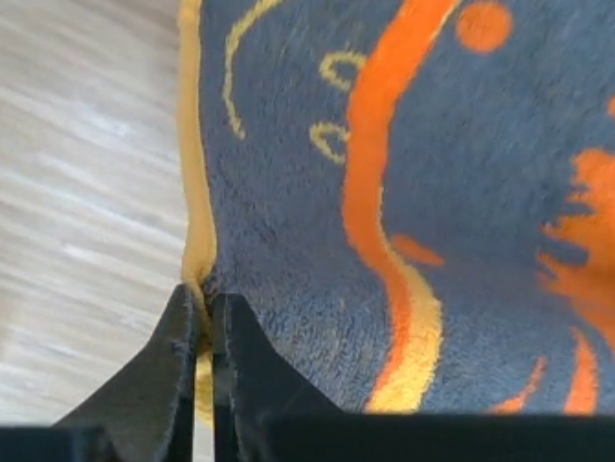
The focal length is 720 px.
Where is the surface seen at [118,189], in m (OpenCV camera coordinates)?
(-0.067, -0.015, 0.249)

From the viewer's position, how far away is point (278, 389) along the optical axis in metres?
0.090

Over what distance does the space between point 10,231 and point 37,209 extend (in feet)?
0.044

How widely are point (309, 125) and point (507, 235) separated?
9.8 cm

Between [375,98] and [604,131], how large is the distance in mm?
93

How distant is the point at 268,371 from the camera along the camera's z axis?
9.7 centimetres

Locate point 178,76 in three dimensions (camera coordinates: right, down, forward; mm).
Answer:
(-42, -51, 232)

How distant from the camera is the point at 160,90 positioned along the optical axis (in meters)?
0.234

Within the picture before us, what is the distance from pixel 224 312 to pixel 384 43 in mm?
147

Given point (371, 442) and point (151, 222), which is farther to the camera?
point (151, 222)

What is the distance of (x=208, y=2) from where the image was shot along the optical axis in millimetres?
221

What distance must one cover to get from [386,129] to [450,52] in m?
0.034

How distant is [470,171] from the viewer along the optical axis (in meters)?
0.275

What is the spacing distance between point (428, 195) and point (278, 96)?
0.072 m

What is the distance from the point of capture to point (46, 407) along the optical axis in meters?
0.289

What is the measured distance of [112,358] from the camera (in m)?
0.284

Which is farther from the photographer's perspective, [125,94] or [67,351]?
[67,351]

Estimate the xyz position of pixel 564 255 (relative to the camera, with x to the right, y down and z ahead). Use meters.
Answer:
(0.103, 0.010, 0.304)

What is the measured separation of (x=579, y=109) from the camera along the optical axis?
27.4cm

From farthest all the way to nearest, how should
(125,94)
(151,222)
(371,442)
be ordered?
(151,222) > (125,94) > (371,442)

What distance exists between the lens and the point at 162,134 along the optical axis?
242mm

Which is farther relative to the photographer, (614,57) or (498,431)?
(614,57)

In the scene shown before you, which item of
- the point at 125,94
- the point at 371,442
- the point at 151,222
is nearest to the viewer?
the point at 371,442
